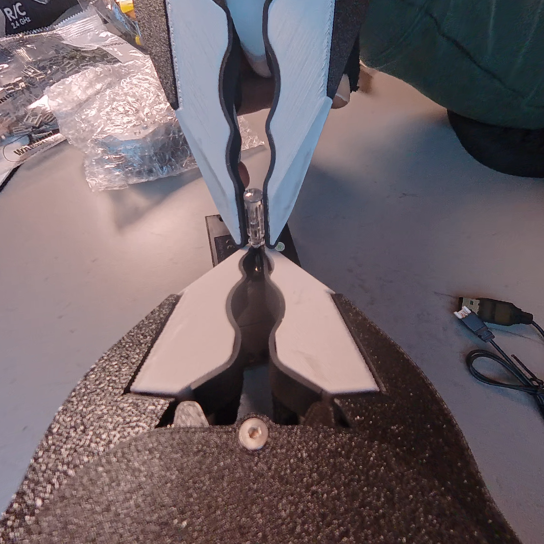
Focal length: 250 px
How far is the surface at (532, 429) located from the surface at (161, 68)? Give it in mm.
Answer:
Somewhere around 277 mm.
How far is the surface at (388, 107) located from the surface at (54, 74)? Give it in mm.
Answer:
Somewhere around 338 mm.
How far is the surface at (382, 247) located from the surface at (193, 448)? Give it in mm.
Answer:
Somewhere around 198 mm.
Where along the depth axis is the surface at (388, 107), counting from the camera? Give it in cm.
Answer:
Depth: 28.9 cm.
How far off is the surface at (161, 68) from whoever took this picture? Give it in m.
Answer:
Its depth is about 0.102 m.
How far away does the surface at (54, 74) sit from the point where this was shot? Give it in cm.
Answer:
It's roughly 22.9 cm from the lens.
